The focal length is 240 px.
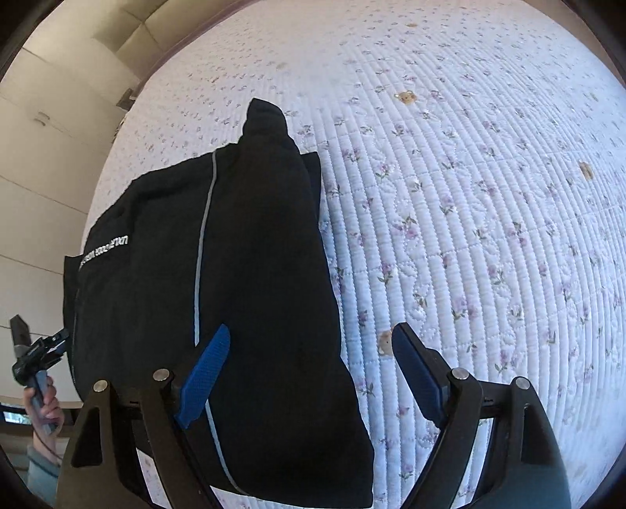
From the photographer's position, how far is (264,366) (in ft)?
0.398

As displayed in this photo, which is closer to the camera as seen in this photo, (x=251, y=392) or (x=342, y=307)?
(x=251, y=392)

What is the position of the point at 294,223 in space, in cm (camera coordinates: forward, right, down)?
(14.6, -1.1, -2.1)

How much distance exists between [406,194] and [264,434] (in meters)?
0.198

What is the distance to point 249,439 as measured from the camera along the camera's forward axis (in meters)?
0.106

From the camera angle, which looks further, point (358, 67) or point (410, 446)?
point (358, 67)

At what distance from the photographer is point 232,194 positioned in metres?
0.160

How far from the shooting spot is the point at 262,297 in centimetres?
13.3

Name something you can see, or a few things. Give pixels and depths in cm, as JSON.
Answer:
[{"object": "white quilted bedspread", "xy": [469, 195], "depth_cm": 16.1}]

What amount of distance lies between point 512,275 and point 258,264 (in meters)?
0.182

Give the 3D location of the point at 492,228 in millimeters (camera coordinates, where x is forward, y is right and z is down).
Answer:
(149, 140, -24)

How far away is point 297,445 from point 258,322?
76mm

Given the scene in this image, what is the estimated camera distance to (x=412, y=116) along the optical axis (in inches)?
7.75

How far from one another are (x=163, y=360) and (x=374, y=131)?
0.266 m

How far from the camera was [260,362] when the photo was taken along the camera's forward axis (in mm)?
122

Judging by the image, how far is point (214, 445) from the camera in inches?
4.09

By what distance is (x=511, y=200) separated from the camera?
14.5cm

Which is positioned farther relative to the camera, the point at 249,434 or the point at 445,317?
the point at 445,317
